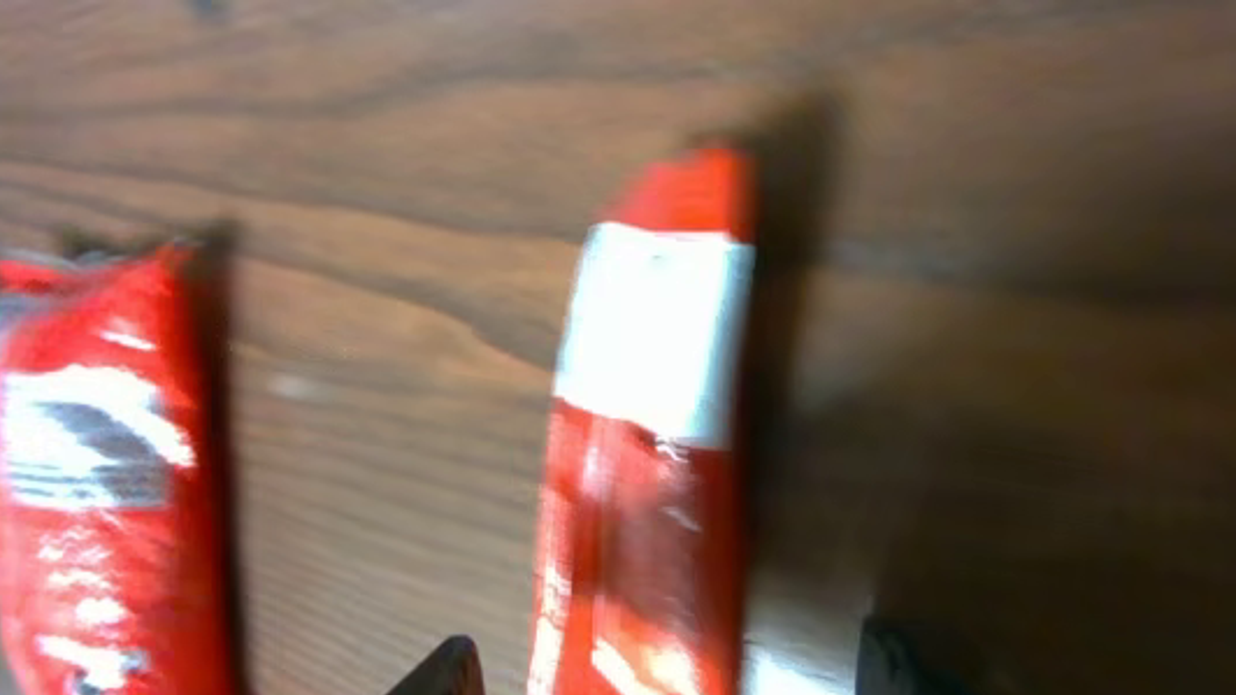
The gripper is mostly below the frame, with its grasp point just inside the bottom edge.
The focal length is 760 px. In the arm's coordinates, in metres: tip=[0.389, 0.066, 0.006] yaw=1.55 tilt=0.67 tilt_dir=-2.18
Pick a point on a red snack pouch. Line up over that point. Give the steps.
Red snack pouch: pixel (87, 375)
Where the gripper would land: (664, 682)
Error right in the image ~ -0.148 m
Error up in the image ~ 0.038 m
Image right, in the arm's axes = (cos(yaw), sin(yaw)) = (cos(1.55), sin(1.55)) = (0.021, 1.000)
Image up, in the arm's axes = (-sin(yaw), cos(yaw)) = (-1.000, 0.021)
Move = error right * image right + error up * image up = -0.148 * (0.021, 1.000) + 0.038 * (-1.000, 0.021) = (-0.041, -0.147) m
Target = tip + move = (0.389, 0.066) + (-0.041, -0.147) = (0.348, -0.081) m
Length of the move = sqrt((-0.041)**2 + (-0.147)**2) = 0.153 m
Already lined up (within 0.02 m)? 0.153 >= 0.02, so no
